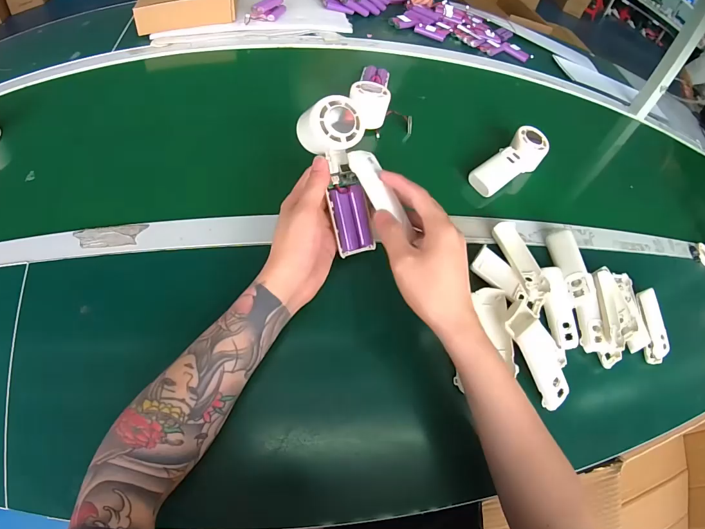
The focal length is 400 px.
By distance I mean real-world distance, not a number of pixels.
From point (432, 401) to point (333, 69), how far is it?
76.0cm

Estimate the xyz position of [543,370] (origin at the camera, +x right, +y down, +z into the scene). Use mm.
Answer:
(222, 112, 403)

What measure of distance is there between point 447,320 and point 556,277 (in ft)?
0.788

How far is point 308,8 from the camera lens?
0.720m

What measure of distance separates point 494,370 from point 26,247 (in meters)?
0.543

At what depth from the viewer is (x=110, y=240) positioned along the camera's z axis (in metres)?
0.401

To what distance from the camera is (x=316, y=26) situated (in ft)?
2.256

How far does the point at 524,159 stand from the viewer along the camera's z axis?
552mm

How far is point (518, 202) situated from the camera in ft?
3.634

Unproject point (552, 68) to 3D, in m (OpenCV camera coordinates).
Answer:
(0.527, -0.517, 0.840)

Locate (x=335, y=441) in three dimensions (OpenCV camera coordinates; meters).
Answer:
(-0.013, 0.166, 0.348)

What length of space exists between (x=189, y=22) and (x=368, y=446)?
778 millimetres

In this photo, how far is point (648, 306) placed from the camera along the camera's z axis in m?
0.481

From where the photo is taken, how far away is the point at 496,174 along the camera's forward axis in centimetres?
53.8

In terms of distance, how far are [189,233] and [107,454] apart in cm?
26.1

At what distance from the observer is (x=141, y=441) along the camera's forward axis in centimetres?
24.8

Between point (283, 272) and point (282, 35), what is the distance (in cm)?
54.7

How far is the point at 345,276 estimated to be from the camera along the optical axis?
1.385 ft
